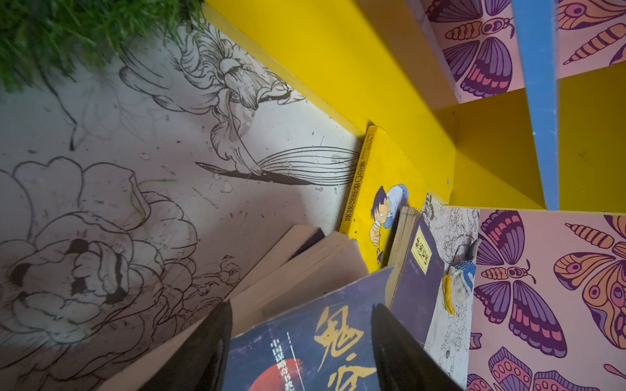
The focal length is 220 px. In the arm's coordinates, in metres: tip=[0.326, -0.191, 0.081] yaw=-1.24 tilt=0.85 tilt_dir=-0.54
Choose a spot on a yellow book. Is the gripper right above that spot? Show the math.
Yellow book: pixel (390, 185)
Going straight down, the gripper lands at: (257, 292)
Offset right in the image: about 0.178 m
Offset up in the image: about 0.063 m
Image right, in the arm's axes = (cos(yaw), sin(yaw)) = (cos(-1.24), sin(-1.24)) = (0.325, -0.946)
Image up, in the arm's axes = (-sin(yaw), cos(yaw)) = (0.946, 0.325)
Move = offset right * image right + offset up * image up = 0.178 * (0.325, -0.946) + 0.063 * (0.946, 0.325) = (0.117, -0.148) m
Target = tip + move = (0.326, -0.191) + (0.117, -0.148) = (0.443, -0.339) m
Length of the move = sqrt(0.117^2 + (-0.148)^2) = 0.189 m
Lined up (within 0.02 m)? 0.189 >= 0.02, so no
